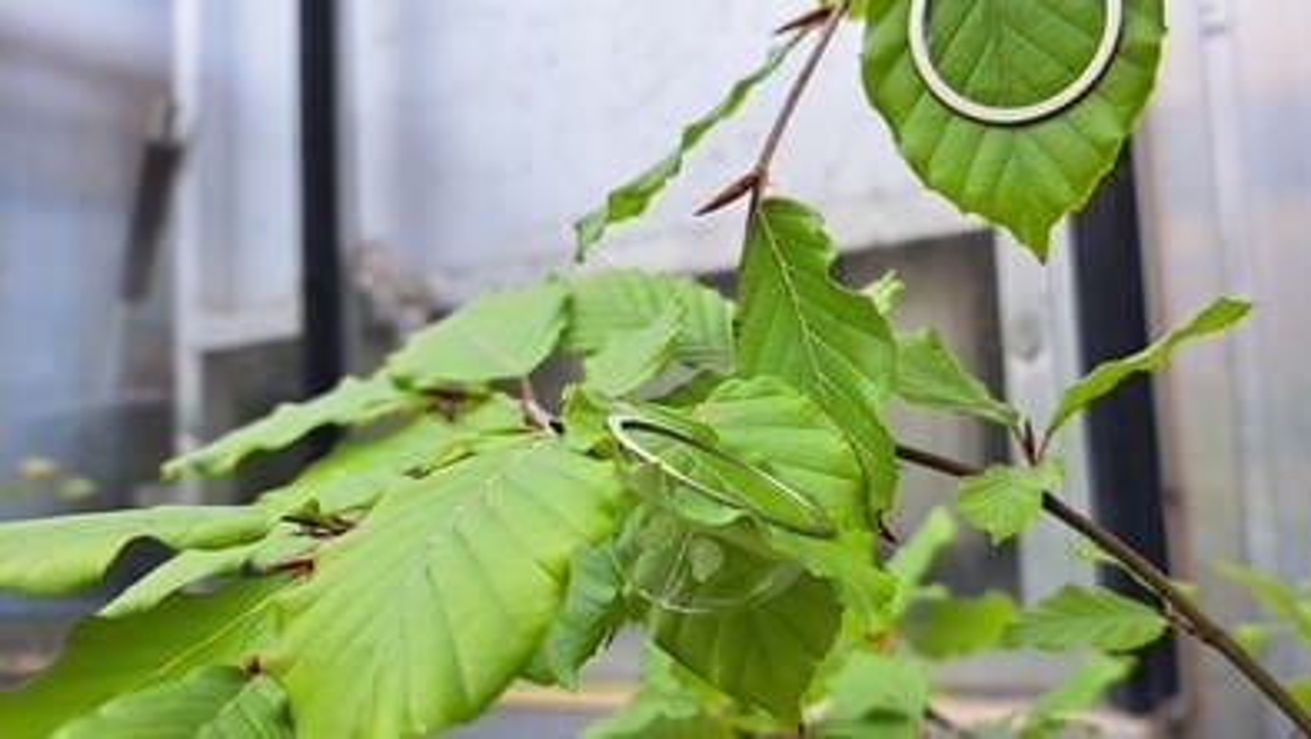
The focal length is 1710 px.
[request] Before I go further, how long is the metal ring at <720, 494> (millimeters)? Digits only.
[reply] 39
[request] Compare the metal ring at <720, 494> with the thin branch at <800, 81>: which one is closer to the camera?
[reply] metal ring
